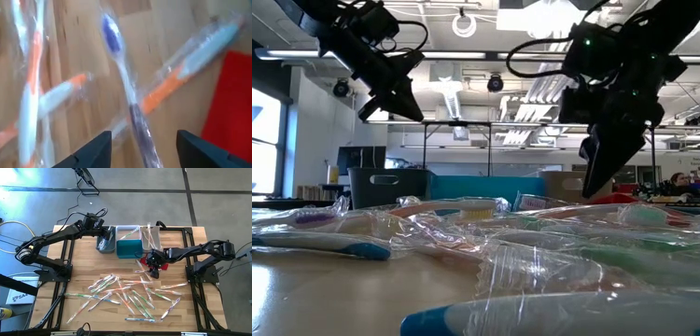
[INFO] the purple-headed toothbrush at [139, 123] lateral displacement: 0.3cm to the left
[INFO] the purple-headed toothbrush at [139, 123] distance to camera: 14.4cm
